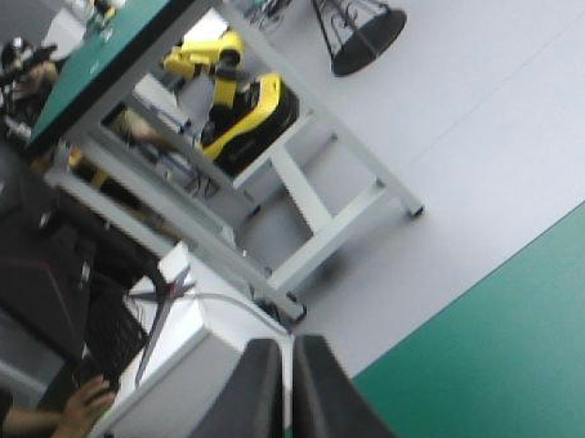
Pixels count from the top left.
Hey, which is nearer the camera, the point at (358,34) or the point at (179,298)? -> the point at (179,298)
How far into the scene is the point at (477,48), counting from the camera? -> about 2.19 metres
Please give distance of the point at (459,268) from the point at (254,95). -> about 1.60 metres
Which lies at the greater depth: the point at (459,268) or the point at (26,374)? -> the point at (26,374)
